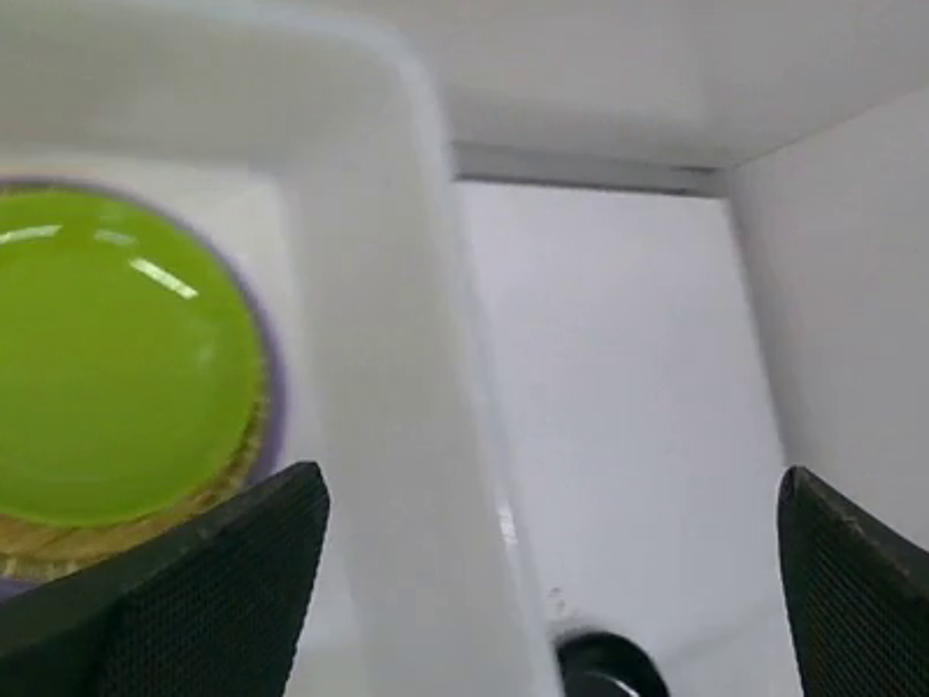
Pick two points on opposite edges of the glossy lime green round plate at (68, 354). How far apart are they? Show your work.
Physical size: about 14.9 cm
Edge pixels: (69, 191), (69, 523)
Size in pixels = 523 - 191 = 332 px
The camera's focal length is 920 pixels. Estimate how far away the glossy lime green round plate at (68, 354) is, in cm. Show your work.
Depth = focal length * physical size / size in pixels = 920 * 14.9 / 332 = 41.3 cm
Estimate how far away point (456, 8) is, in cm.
46.2
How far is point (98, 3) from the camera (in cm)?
35.8
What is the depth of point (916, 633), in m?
0.09
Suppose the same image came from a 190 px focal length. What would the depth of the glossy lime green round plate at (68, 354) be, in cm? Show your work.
Depth = focal length * physical size / size in pixels = 190 * 14.9 / 332 = 8.5 cm
